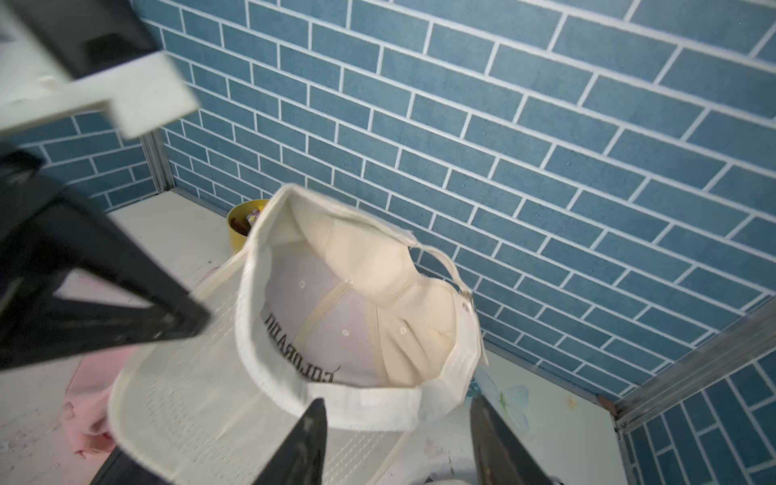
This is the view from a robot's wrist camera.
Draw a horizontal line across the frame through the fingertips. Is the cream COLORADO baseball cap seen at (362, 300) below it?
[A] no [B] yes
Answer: [A] no
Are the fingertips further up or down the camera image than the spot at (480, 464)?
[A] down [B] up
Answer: [B] up
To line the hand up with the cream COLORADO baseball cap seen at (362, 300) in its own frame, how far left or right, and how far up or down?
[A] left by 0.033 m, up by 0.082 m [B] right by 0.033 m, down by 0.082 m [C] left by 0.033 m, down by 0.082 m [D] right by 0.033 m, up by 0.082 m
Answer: [C] left by 0.033 m, down by 0.082 m
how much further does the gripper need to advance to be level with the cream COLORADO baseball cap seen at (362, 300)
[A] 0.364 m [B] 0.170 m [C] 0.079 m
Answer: [B] 0.170 m
